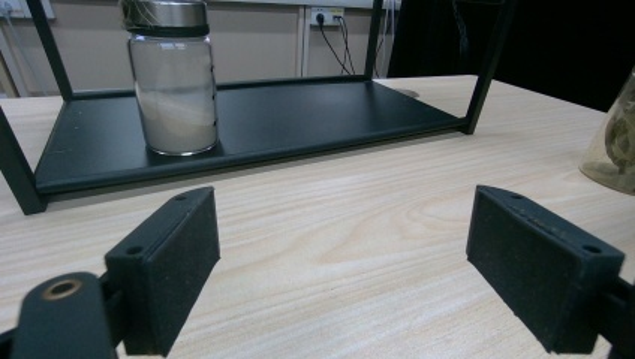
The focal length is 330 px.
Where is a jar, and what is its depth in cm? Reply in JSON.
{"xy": [166, 26], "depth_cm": 20.8}
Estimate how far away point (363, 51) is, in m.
1.728
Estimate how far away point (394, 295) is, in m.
0.162
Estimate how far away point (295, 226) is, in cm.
20.3
